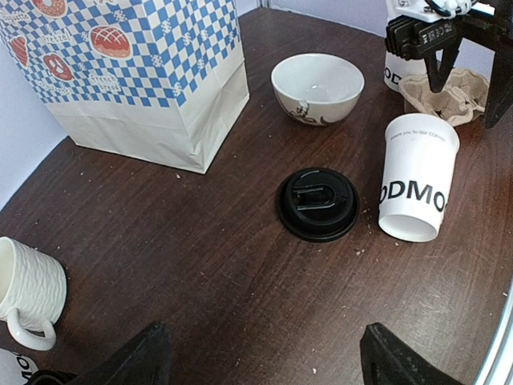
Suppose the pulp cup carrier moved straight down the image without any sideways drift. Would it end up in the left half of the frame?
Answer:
No.
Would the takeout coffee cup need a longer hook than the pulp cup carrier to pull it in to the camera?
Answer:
No.
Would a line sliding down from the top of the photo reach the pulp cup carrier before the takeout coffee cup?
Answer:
Yes.
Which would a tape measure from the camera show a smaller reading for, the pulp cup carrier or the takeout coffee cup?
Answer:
The takeout coffee cup.
